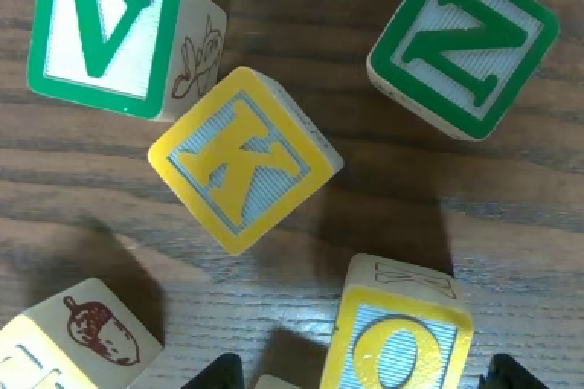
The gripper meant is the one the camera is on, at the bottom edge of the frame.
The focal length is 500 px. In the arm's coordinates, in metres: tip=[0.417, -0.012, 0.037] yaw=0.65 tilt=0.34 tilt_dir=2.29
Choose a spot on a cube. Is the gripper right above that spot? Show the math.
Cube: pixel (404, 324)
Spot straight below the gripper: (356, 352)
Gap right in the picture ≈ 0.010 m
Gap up in the picture ≈ 0.007 m
Picture right, in the arm's axes = (cos(yaw), sin(yaw)) = (cos(0.65), sin(0.65)) = (0.796, 0.605)
Picture up, in the arm's axes = (-sin(yaw), cos(yaw)) = (-0.605, 0.796)
Move = gap right × picture right + gap up × picture up = 0.010 × (0.796, 0.605) + 0.007 × (-0.605, 0.796) = (0.004, 0.012) m
New position = tip + move = (0.417, -0.012) + (0.004, 0.012) = (0.421, 0.000) m
Length of the move = √(0.004² + 0.012²) = 0.013 m
Lined up (within 0.02 m)? 0.013 < 0.02, so yes
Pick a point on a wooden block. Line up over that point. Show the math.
Wooden block: pixel (244, 159)
Spot straight below the gripper: (356, 352)
Gap right in the picture ≈ -0.024 m
Gap up in the picture ≈ 0.042 m
Picture right, in the arm's axes = (cos(yaw), sin(yaw)) = (cos(0.65), sin(0.65)) = (0.796, 0.605)
Picture up, in the arm's axes = (-sin(yaw), cos(yaw)) = (-0.605, 0.796)
Move = gap right × picture right + gap up × picture up = -0.024 × (0.796, 0.605) + 0.042 × (-0.605, 0.796) = (-0.045, 0.019) m
New position = tip + move = (0.417, -0.012) + (-0.045, 0.019) = (0.372, 0.007) m
Length of the move = √((-0.045)² + 0.019²) = 0.049 m
Lined up already (within 0.02 m)? 0.049 ≥ 0.02, so no
